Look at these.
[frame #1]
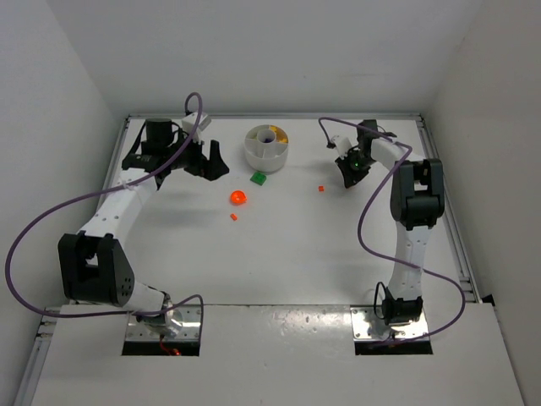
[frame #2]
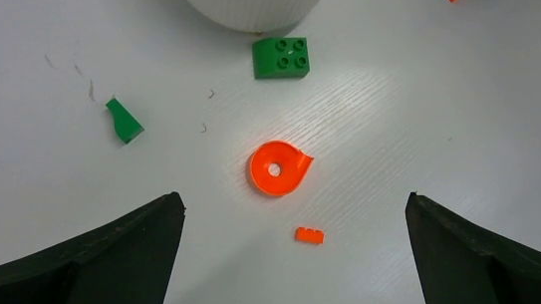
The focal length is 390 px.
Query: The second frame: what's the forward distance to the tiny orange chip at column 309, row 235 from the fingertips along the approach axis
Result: 8.8 centimetres
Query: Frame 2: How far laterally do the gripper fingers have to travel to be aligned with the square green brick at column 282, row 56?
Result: 1.6 centimetres to the left
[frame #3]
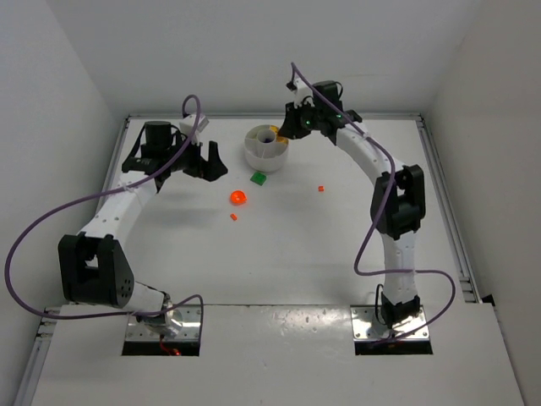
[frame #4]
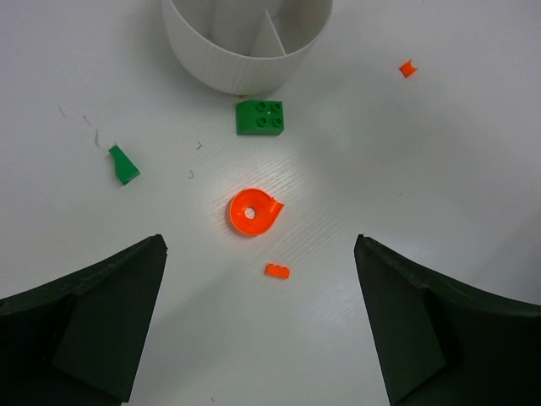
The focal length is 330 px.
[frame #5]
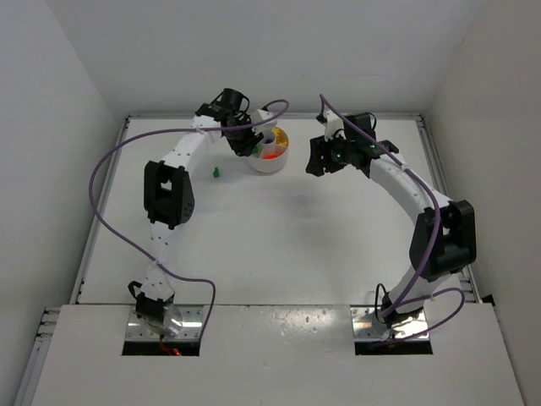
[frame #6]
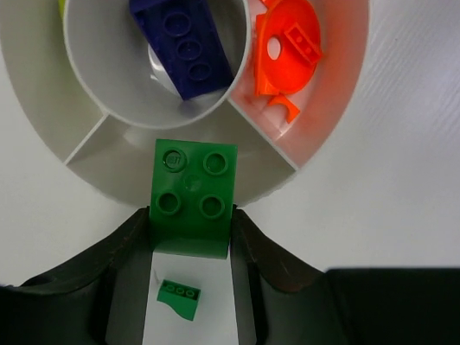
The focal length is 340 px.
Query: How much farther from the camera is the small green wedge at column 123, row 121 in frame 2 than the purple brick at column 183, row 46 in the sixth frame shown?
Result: 14.8 centimetres
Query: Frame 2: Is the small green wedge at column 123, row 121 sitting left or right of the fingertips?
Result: left
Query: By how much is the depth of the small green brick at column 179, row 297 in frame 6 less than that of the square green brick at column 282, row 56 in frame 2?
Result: 8.6 centimetres
